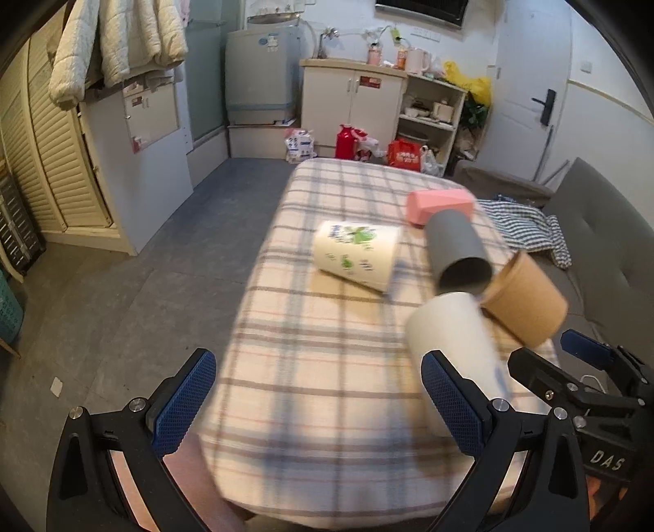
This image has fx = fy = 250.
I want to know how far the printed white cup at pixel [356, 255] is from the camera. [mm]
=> 234 mm
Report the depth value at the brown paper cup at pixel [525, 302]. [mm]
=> 194 mm
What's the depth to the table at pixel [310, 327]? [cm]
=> 23.3 cm
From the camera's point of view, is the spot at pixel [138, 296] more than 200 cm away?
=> no
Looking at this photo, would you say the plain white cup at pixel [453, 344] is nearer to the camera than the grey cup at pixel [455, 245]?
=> yes
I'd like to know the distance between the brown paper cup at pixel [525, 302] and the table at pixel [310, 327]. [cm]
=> 22.6 cm
